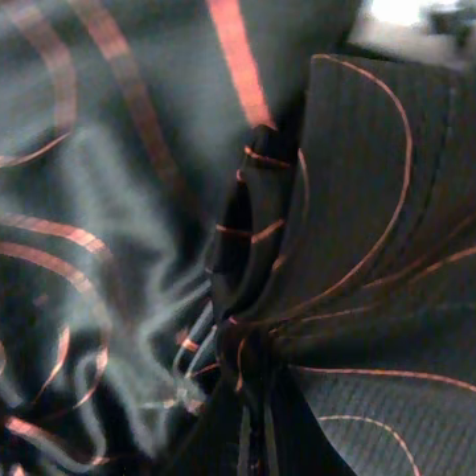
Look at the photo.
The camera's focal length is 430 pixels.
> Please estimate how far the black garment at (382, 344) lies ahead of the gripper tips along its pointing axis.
Roughly 0.7 cm
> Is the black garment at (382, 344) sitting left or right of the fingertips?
Right
